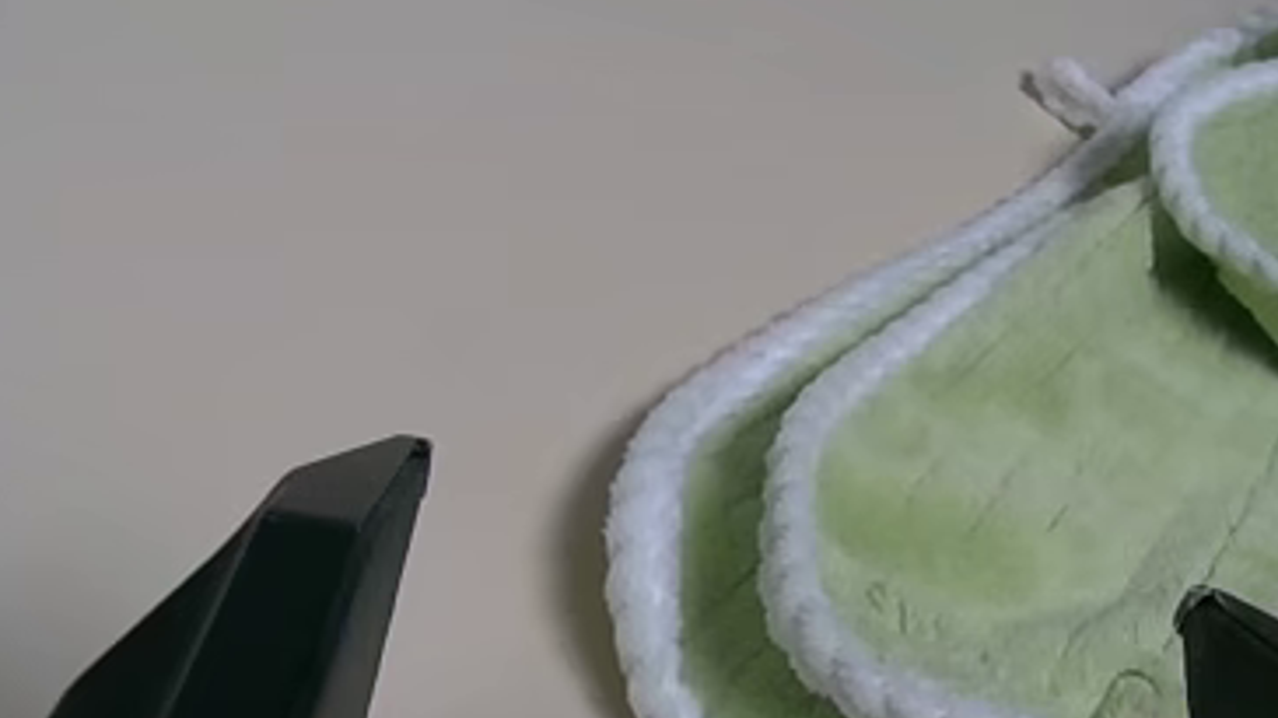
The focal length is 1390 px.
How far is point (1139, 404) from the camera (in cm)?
31.0
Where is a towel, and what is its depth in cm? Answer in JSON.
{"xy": [915, 527], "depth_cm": 25.3}
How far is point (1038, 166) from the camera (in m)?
0.367
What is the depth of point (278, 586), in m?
0.092
